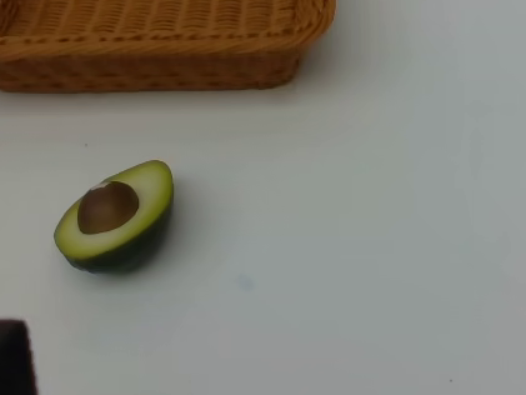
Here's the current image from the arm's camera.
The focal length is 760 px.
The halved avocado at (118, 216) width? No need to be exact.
8 cm
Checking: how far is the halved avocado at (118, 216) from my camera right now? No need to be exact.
44 cm
